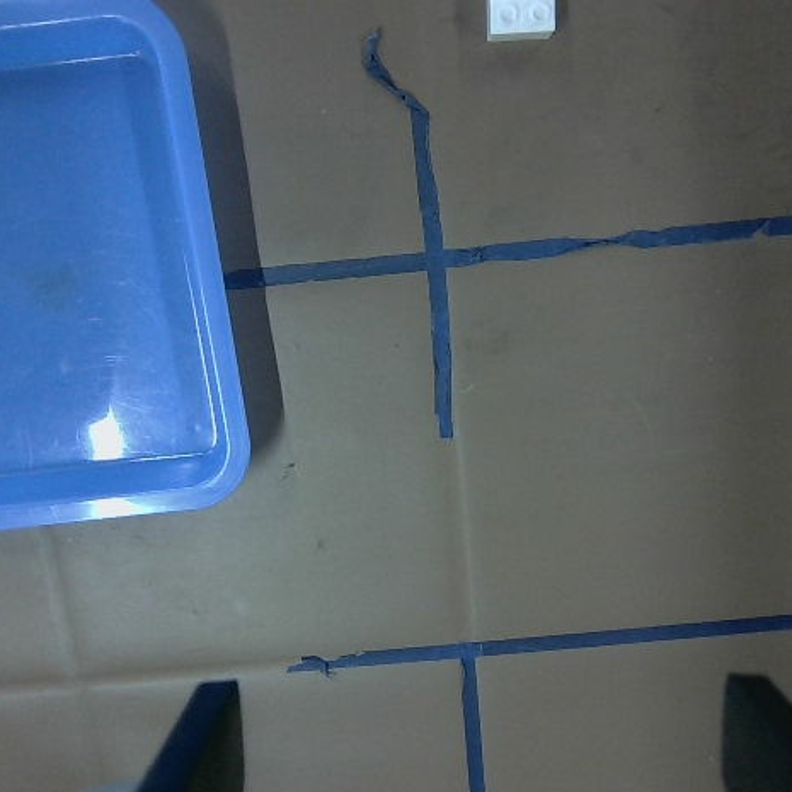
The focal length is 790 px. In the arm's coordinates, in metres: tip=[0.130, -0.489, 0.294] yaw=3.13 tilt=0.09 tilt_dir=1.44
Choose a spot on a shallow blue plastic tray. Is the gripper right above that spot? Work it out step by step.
Shallow blue plastic tray: at (53, 367)
Spot straight below the gripper: (446, 415)
Gap right in the picture: about -0.221 m
Gap up in the picture: about 0.031 m
Picture right, in the arm's axes = (cos(yaw), sin(yaw)) = (cos(3.13), sin(3.13)) = (-1.000, 0.012)
Picture up, in the arm's axes = (-sin(yaw), cos(yaw)) = (-0.012, -1.000)
Move = gap right * picture right + gap up * picture up = -0.221 * (-1.000, 0.012) + 0.031 * (-0.012, -1.000) = (0.221, -0.034) m
Target = tip + move = (0.130, -0.489) + (0.221, -0.034) = (0.351, -0.523) m
Distance to move = sqrt(0.221^2 + (-0.034)^2) = 0.224 m
Lined up (within 0.02 m)? 0.224 >= 0.02, so no
